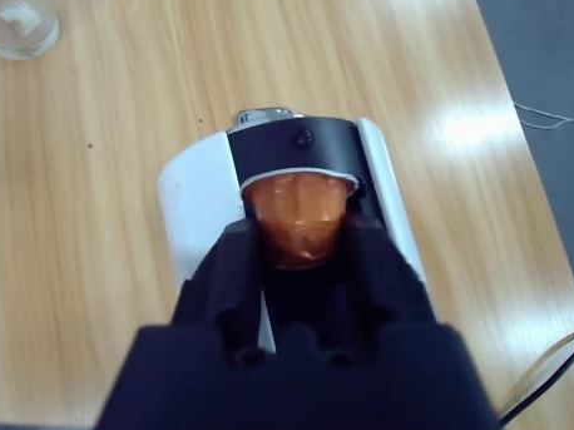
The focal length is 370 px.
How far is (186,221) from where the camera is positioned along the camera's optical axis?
13.4cm

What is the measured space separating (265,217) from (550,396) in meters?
0.426

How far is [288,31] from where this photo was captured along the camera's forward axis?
0.415 metres

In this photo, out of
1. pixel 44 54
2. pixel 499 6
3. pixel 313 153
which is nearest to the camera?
pixel 313 153

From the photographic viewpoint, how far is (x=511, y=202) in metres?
0.422

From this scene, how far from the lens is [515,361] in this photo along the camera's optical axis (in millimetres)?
370

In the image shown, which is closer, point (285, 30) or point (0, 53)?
point (0, 53)

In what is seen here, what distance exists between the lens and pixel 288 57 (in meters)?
0.407

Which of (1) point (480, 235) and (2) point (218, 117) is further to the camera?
(1) point (480, 235)

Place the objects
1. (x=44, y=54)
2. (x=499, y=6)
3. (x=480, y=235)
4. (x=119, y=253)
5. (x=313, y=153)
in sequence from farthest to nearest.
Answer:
1. (x=499, y=6)
2. (x=480, y=235)
3. (x=44, y=54)
4. (x=119, y=253)
5. (x=313, y=153)

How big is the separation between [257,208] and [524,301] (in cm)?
39.6

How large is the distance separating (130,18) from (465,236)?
1.335 ft

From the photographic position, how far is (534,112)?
1.483 m

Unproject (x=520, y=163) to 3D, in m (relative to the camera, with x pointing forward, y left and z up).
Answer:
(0.440, -0.278, 0.061)

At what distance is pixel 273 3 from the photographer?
42.1 centimetres

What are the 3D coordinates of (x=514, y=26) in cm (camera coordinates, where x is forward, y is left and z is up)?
(157.9, -95.5, 78.9)

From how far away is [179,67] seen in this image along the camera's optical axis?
376 mm

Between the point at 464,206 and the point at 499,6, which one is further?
the point at 499,6

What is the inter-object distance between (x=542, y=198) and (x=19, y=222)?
53.5 centimetres

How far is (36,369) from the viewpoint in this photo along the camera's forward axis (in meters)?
0.282

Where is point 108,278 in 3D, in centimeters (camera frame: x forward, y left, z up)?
(31.0, 14.8, -5.3)

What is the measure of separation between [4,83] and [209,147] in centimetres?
31.3

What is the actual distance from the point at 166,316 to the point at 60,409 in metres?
0.100
